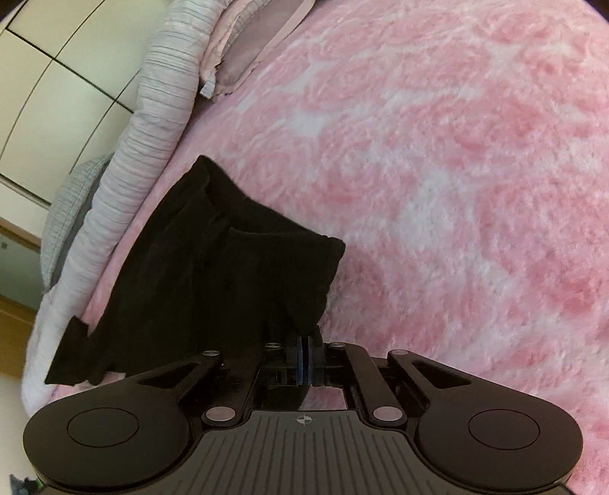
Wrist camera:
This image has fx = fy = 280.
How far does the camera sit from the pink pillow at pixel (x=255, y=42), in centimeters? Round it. About 48cm
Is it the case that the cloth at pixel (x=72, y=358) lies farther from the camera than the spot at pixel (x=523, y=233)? Yep
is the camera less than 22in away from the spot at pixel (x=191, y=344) Yep
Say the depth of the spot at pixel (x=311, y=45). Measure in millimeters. About 391mm
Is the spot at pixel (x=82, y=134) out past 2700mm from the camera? Nope
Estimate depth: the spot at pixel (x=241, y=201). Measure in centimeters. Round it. About 29cm
